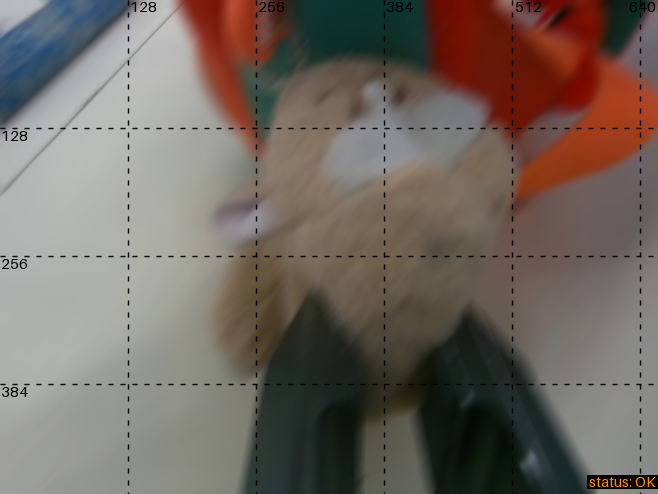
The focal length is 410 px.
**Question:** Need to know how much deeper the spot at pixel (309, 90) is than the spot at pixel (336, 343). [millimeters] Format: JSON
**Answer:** {"result_mm": 29}

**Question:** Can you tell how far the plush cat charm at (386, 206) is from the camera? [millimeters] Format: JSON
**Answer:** {"result_mm": 66}

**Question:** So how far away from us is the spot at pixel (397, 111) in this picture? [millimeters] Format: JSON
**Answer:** {"result_mm": 85}

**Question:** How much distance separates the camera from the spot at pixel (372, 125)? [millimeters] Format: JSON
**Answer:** {"result_mm": 78}

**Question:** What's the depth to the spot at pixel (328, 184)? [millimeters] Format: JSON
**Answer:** {"result_mm": 73}

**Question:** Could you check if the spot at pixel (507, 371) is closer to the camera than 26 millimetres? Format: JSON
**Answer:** {"result": false}

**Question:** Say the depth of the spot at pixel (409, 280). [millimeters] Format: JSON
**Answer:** {"result_mm": 62}

